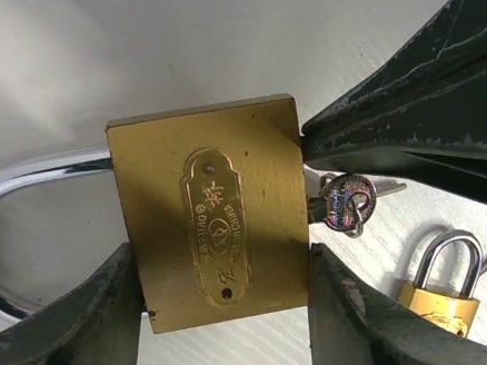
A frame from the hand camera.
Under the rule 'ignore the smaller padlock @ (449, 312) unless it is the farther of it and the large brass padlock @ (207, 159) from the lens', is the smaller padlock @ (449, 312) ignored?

no

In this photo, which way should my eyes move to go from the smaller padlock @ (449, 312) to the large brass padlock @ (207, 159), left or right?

left

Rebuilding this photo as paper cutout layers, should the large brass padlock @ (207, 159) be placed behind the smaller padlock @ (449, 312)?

no

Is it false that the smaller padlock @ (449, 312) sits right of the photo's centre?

no

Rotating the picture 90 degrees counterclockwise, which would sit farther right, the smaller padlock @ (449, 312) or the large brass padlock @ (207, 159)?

the smaller padlock

